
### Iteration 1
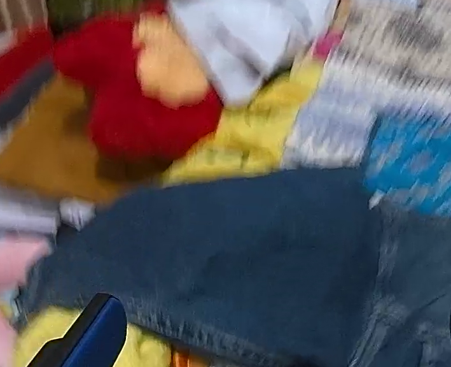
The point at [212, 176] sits 13 in from the camera.
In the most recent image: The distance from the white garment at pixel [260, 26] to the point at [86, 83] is 11 in.

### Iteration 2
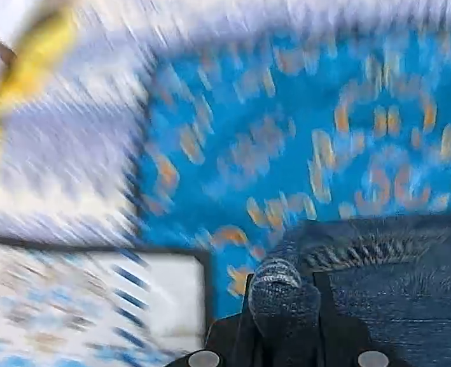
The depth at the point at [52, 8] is 13 in.
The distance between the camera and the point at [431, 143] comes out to 7 in.
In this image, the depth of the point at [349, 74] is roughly 7 in.

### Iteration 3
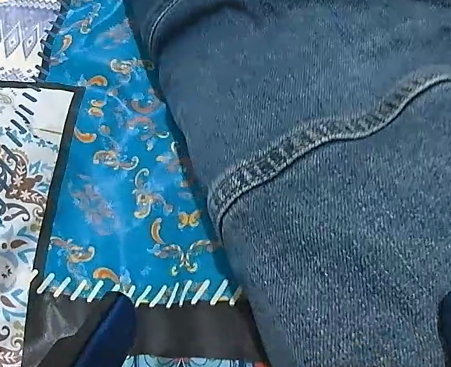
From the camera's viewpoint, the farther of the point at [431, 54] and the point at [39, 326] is the point at [39, 326].
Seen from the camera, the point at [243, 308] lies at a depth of 7 in.
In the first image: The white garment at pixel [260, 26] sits 22 in from the camera.

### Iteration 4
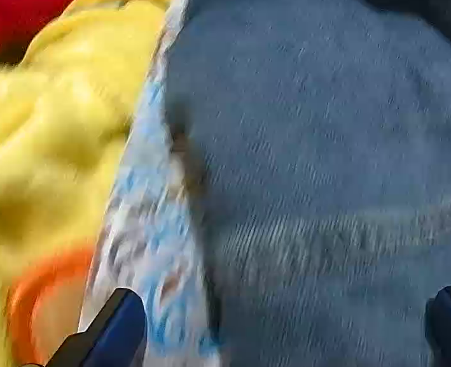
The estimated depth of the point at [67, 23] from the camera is 9 in.
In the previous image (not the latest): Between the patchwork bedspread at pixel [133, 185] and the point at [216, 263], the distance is 3 in.
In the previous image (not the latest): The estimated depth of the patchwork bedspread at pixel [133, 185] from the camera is 9 in.
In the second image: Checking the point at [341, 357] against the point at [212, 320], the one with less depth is the point at [341, 357].
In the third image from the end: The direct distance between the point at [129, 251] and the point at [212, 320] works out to 2 in.
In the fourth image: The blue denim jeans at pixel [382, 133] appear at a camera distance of 5 in.
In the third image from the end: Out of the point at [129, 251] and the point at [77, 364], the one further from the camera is the point at [129, 251].
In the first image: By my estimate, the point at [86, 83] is 18 in from the camera.
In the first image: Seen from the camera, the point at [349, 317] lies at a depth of 10 in.
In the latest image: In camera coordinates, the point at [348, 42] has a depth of 6 in.
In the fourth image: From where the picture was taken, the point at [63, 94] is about 6 in away.
